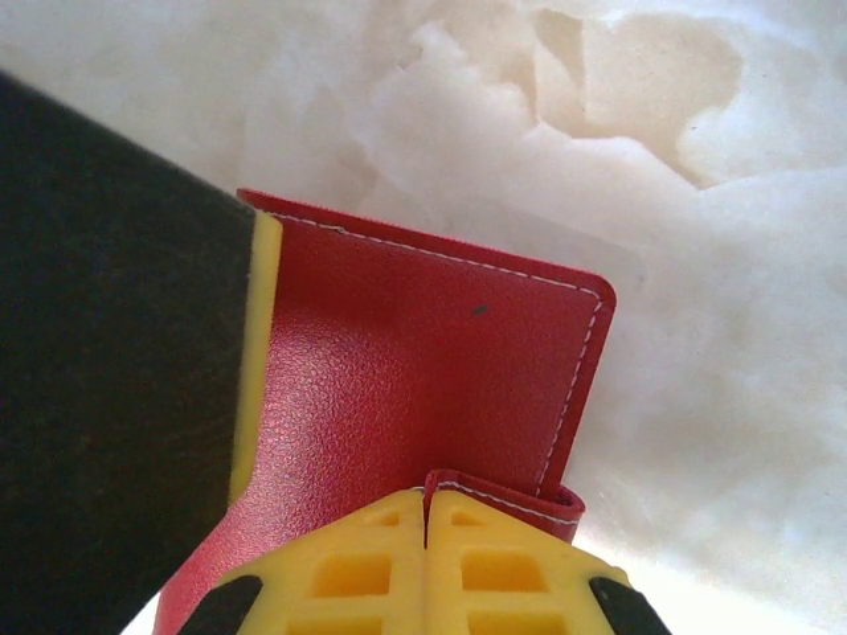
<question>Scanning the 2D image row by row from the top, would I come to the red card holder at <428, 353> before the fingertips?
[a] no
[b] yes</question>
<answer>b</answer>
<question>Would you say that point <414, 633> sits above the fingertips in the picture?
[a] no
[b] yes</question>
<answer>a</answer>
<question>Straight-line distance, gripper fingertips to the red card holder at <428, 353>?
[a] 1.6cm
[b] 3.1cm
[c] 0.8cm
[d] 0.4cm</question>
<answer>b</answer>
